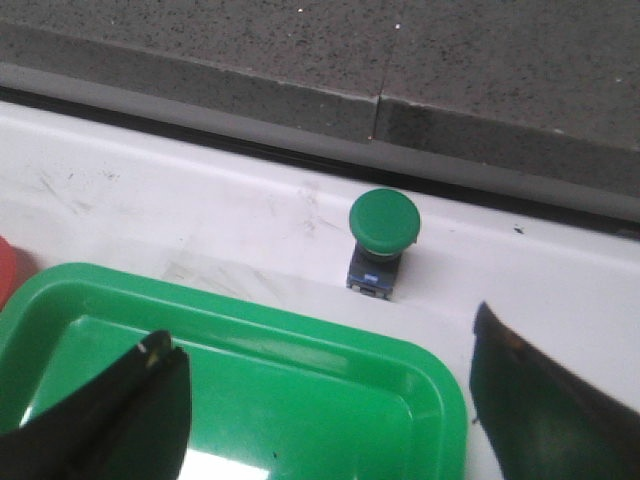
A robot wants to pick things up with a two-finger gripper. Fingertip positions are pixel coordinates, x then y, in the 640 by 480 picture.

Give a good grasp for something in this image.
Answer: [[327, 230], [430, 256]]

